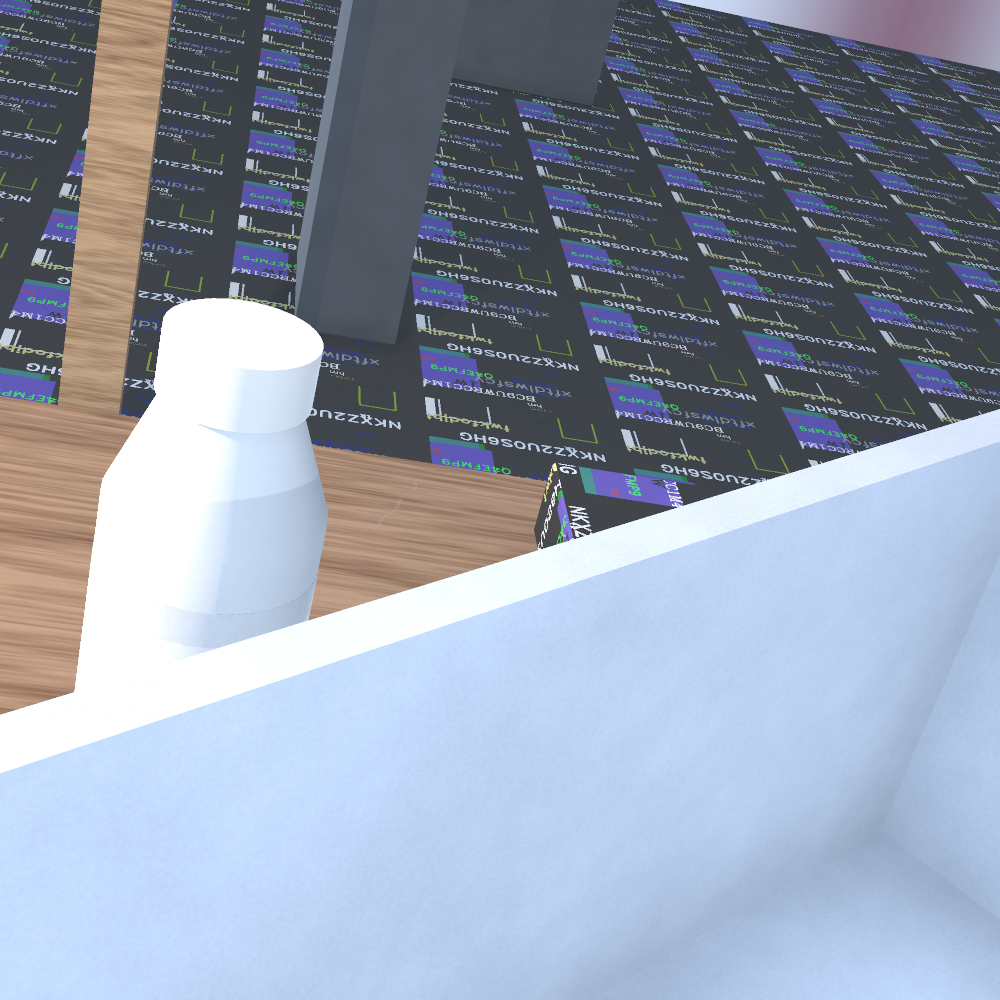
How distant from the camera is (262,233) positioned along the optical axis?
8.096 ft

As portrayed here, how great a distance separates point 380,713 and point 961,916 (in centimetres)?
21.2

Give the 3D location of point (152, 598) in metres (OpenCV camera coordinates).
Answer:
(-0.065, 0.019, 0.315)

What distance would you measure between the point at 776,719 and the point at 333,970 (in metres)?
0.11

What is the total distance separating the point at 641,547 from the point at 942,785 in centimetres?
16.6

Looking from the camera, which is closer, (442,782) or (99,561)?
(442,782)

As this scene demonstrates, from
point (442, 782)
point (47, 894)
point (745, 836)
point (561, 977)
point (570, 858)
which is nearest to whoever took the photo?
point (47, 894)

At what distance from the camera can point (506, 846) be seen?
0.29 meters

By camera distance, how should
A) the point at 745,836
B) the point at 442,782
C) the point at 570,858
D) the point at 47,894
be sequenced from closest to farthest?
the point at 47,894 < the point at 442,782 < the point at 570,858 < the point at 745,836

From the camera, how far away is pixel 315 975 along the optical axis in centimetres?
26.4

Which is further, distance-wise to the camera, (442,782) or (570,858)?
(570,858)

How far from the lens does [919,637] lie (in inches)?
14.60

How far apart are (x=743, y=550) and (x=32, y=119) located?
101.47 inches

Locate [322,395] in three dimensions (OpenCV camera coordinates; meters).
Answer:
(-0.218, -0.128, 2.053)

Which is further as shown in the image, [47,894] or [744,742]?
[744,742]

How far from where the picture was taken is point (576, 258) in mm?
2676

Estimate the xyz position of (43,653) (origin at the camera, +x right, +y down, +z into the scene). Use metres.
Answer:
(-0.113, 0.038, 0.412)

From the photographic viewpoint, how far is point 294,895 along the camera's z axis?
249 millimetres

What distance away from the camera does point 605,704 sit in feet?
0.94

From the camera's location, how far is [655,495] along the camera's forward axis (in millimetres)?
500

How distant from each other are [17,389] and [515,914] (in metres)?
1.70

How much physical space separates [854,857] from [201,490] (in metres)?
0.19

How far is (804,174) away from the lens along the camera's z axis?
134.05 inches
